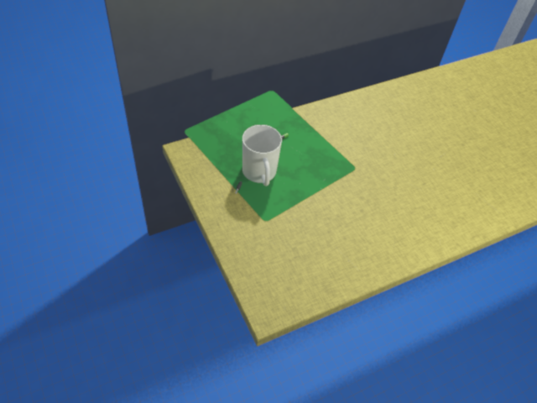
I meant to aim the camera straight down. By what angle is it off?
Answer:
37 deg.
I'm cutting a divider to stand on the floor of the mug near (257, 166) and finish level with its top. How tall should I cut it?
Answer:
99 mm.
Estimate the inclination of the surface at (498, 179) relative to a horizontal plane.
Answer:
0 deg.
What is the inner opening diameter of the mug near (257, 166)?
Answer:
82 mm.
